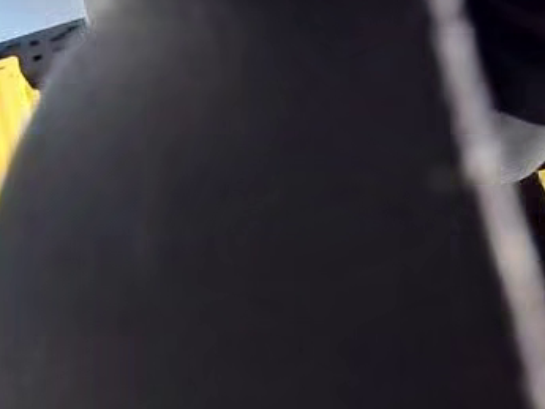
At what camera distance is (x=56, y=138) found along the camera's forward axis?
5.5 cm

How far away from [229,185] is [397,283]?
0.018 m

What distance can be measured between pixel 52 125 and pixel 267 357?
3.6 cm

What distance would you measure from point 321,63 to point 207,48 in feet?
0.039

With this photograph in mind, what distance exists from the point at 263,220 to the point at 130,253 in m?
0.013

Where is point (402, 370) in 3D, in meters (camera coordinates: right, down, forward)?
(0.011, 0.014, 0.041)

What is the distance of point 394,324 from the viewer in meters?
0.043

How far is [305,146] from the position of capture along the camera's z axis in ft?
0.156

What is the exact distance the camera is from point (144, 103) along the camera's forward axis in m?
0.053

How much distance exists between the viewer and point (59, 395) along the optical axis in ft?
0.144

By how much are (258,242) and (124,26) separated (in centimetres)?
3.0

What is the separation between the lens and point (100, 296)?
4.7 centimetres

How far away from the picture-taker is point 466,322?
0.041 meters

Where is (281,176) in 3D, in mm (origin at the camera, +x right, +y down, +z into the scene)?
(1, -3, 47)

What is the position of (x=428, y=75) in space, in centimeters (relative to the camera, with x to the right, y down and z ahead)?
(1.4, -1.2, 4.7)

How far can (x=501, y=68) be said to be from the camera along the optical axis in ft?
0.189

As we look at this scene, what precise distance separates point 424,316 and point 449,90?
21mm

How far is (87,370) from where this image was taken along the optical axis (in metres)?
0.044
